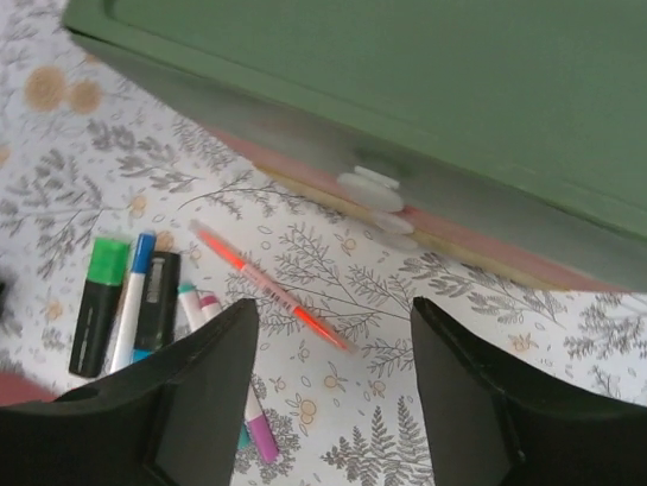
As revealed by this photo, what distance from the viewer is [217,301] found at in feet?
1.135

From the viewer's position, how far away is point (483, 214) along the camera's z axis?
0.137m

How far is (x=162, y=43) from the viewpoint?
12.4cm

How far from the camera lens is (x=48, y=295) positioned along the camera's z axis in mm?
377

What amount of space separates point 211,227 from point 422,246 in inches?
6.14

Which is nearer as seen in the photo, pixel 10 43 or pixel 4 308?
pixel 4 308

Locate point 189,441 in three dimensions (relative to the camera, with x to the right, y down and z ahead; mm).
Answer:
(-25, 36, 85)

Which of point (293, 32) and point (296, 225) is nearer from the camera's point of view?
point (293, 32)

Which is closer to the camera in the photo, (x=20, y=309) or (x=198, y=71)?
(x=198, y=71)

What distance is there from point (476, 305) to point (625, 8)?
0.231m

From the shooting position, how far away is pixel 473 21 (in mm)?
107

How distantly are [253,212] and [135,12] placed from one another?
22.4 centimetres

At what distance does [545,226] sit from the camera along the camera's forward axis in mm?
118

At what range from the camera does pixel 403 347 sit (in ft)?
1.036

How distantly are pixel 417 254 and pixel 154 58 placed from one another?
232mm

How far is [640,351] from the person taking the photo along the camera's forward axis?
285 millimetres

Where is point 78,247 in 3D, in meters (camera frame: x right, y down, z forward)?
(-0.195, 0.004, 0.376)

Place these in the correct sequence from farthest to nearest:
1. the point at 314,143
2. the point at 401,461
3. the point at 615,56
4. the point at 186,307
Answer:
the point at 186,307
the point at 401,461
the point at 314,143
the point at 615,56

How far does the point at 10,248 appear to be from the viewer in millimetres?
389

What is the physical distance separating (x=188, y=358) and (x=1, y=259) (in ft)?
1.246

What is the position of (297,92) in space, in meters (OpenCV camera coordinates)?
(-0.006, -0.037, 0.114)

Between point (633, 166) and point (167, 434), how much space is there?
4.11 inches

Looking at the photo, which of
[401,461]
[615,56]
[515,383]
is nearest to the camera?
[515,383]
